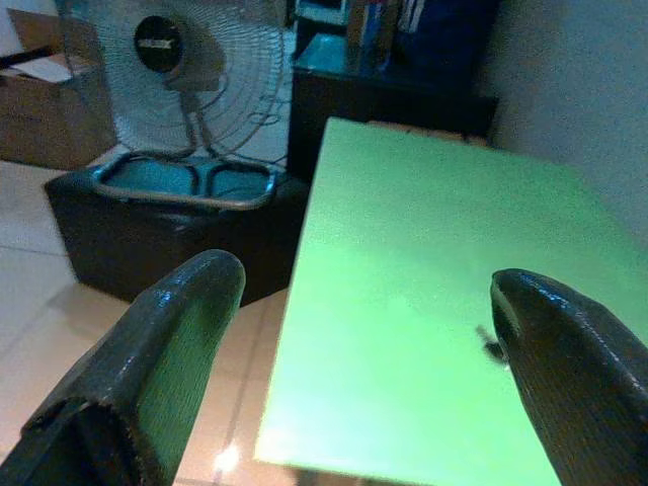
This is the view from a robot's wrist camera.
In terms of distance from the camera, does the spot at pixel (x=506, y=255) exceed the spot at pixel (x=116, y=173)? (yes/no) no
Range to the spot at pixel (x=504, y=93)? Around 100.0 centimeters.
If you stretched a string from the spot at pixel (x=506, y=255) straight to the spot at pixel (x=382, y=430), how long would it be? They're about 28.8 centimeters apart.
